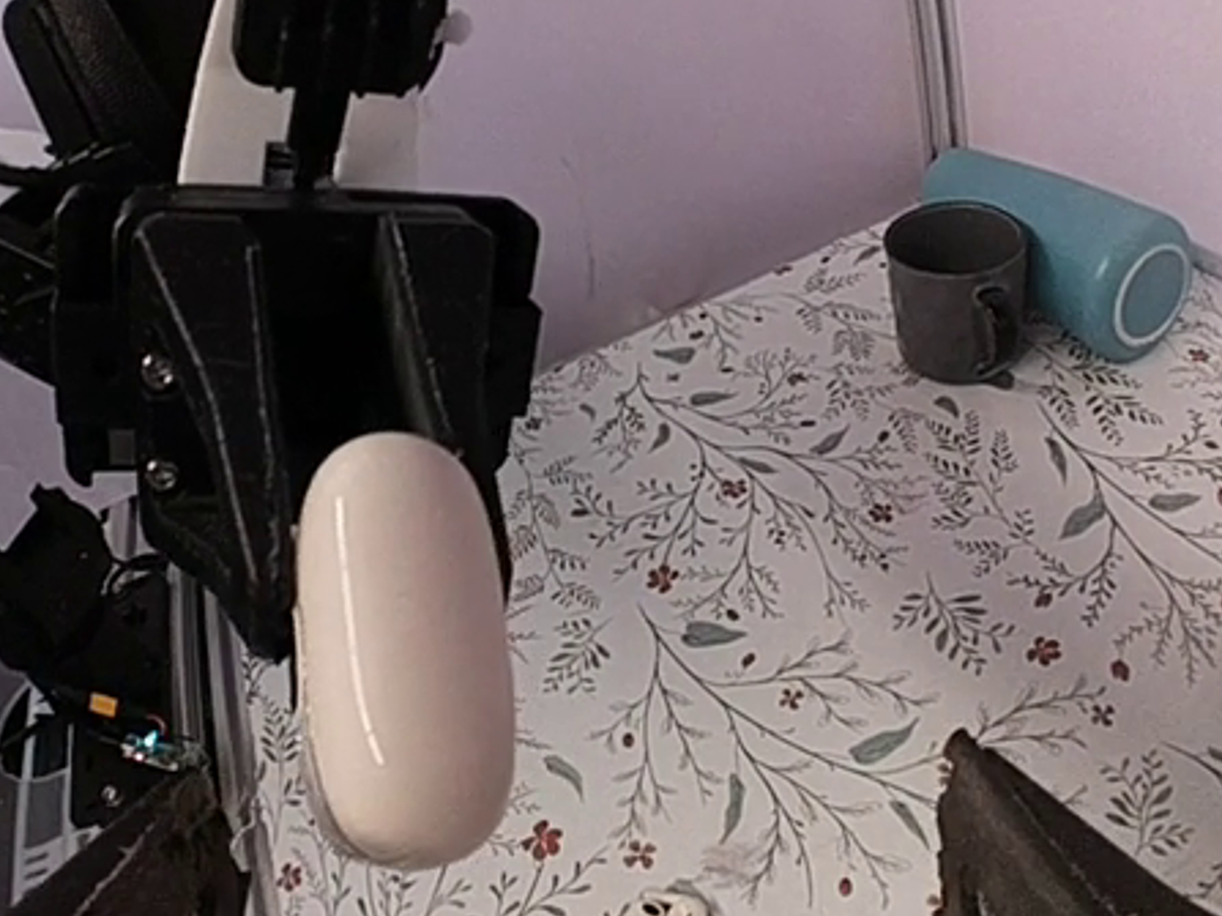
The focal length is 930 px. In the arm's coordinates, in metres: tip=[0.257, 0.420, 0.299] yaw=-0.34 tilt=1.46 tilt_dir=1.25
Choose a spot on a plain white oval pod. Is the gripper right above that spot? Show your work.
Plain white oval pod: at (400, 619)
Where the gripper would land: below the picture
Offset right in the picture ≈ -0.013 m
Offset up in the picture ≈ 0.012 m
Picture right, in the arm's axes = (cos(yaw), sin(yaw)) = (cos(-0.34), sin(-0.34)) = (0.943, -0.333)
Picture up, in the arm's axes = (-sin(yaw), cos(yaw)) = (0.333, 0.943)
Move = offset right × picture right + offset up × picture up = -0.013 × (0.943, -0.333) + 0.012 × (0.333, 0.943) = (-0.008, 0.016) m
New position = tip + move = (0.257, 0.420) + (-0.008, 0.016) = (0.249, 0.436) m
Length of the move = √((-0.008)² + 0.016²) = 0.018 m
Lined up (within 0.02 m)? 0.018 < 0.02, so yes
